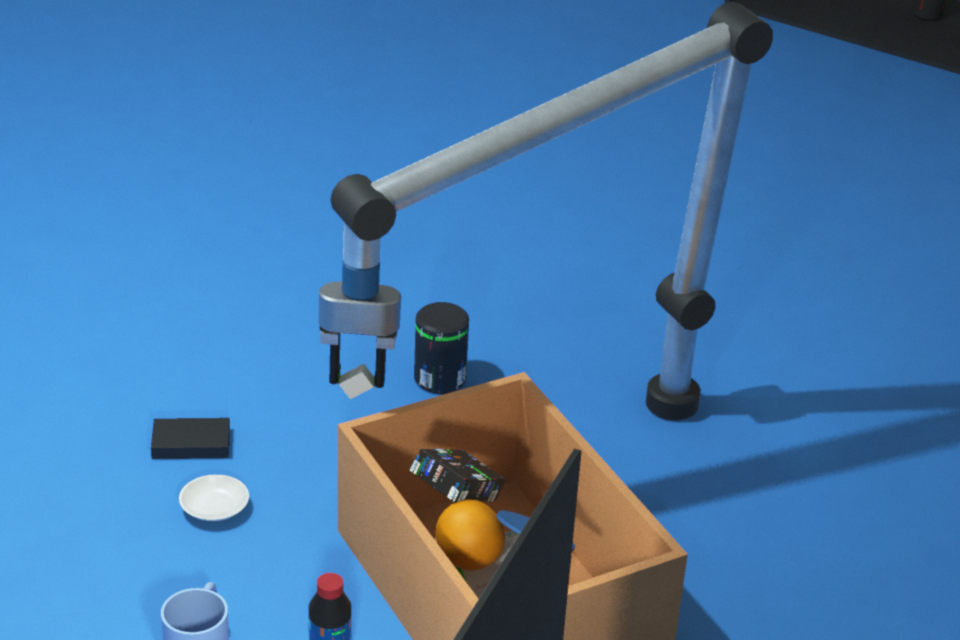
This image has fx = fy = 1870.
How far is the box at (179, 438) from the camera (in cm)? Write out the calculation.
Physical size ≈ 10.1 cm
Edge pixels: (152, 438), (229, 438)
Size in the image = 229 - 152 = 77 px
Depth = focal length · physical size / size in the image = 1870 · 10.1 / 77 = 245.3 cm
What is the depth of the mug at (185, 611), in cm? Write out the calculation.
Physical size ≈ 7.5 cm
Edge pixels: (161, 611), (227, 611)
Size in the image = 227 - 161 = 66 px
Depth = focal length · physical size / size in the image = 1870 · 7.5 / 66 = 212.5 cm
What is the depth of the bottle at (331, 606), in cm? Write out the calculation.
Physical size ≈ 4.7 cm
Edge pixels: (309, 606), (351, 606)
Size in the image = 351 - 309 = 42 px
Depth = focal length · physical size / size in the image = 1870 · 4.7 / 42 = 209.3 cm
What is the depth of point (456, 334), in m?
2.56
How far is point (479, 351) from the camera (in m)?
2.70
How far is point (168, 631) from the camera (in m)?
2.10
